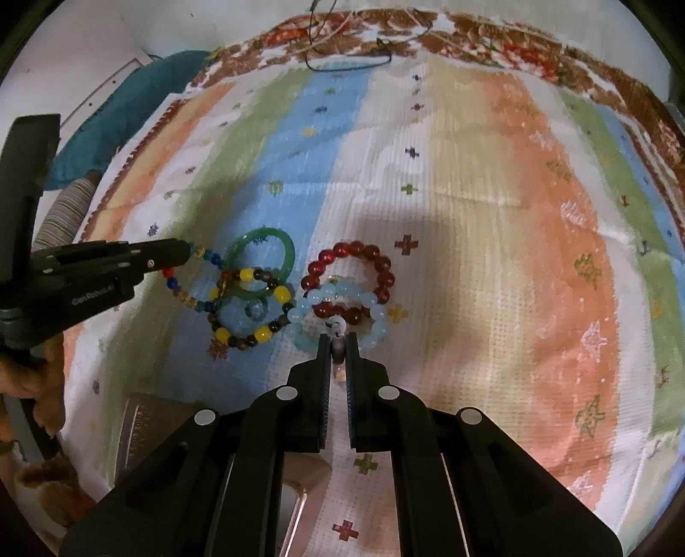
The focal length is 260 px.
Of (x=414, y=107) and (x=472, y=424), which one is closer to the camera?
(x=472, y=424)

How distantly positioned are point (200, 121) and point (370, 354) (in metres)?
0.548

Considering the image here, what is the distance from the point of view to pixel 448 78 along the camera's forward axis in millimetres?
331

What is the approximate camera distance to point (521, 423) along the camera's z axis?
0.450 feet

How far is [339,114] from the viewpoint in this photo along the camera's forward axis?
319 mm

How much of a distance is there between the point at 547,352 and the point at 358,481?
0.170m

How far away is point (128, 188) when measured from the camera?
377mm

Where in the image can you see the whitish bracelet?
(338, 349)

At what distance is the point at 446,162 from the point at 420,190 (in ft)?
0.174

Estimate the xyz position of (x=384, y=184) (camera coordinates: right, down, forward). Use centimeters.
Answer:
(4.1, -9.4, 24.4)

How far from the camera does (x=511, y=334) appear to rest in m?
0.167

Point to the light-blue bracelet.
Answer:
(343, 313)

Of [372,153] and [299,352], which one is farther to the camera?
[372,153]

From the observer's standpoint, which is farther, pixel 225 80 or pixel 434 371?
pixel 225 80

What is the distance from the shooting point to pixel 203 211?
0.286m

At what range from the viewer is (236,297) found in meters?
0.225

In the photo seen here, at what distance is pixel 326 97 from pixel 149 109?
1.998 ft

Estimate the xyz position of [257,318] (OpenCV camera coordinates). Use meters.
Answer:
(-0.071, 0.033, 0.212)

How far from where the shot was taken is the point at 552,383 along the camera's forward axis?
14.3 cm
